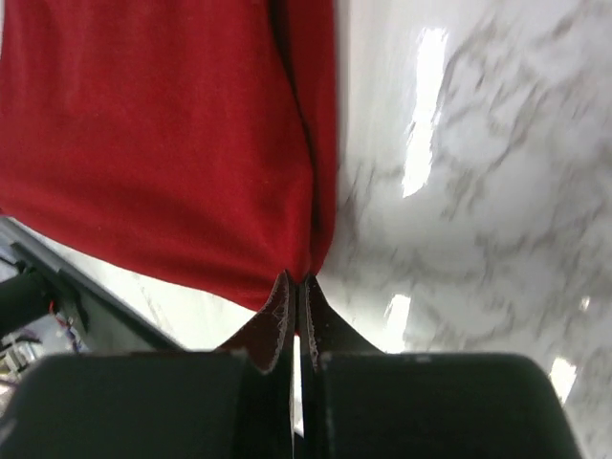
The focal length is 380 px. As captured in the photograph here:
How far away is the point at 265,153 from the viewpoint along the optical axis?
0.133m

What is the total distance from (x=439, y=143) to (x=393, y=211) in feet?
0.091

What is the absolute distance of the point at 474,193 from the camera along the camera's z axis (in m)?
0.106

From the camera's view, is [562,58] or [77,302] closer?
[562,58]

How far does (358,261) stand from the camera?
5.66 inches

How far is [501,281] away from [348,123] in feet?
0.224

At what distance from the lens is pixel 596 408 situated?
109 millimetres

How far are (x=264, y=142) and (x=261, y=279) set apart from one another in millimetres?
60

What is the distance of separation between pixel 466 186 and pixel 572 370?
0.063m

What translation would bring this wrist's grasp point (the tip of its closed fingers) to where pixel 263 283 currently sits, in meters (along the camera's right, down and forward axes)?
(-0.016, 0.002, 0.013)

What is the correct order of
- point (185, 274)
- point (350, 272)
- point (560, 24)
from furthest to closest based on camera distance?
point (185, 274) > point (350, 272) > point (560, 24)

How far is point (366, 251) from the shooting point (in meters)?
0.139

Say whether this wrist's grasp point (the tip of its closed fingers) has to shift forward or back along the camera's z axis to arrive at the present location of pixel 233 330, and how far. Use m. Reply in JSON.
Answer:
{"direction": "forward", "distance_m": 0.079}

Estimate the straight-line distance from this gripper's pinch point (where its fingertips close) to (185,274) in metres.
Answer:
0.069

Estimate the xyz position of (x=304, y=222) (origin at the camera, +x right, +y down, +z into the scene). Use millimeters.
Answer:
(0, -3, 135)

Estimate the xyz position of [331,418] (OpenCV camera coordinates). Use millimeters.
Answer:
(2, 16, 32)

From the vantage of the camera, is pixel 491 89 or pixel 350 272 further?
pixel 350 272

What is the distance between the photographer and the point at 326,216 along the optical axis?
0.458ft

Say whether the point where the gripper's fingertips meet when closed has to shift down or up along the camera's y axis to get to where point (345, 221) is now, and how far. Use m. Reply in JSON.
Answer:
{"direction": "up", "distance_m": 0.024}

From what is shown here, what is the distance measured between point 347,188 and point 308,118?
2.8 cm

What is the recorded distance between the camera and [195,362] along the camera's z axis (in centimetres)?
3.4

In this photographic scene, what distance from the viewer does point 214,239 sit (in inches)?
6.57

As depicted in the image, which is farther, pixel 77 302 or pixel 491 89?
pixel 77 302

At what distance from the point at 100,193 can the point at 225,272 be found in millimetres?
88

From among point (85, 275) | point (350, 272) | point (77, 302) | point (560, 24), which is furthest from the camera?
point (77, 302)

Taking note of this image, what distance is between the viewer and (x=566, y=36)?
8.1cm

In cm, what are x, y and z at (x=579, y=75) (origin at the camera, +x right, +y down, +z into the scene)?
(6.1, -3.5, 8.2)
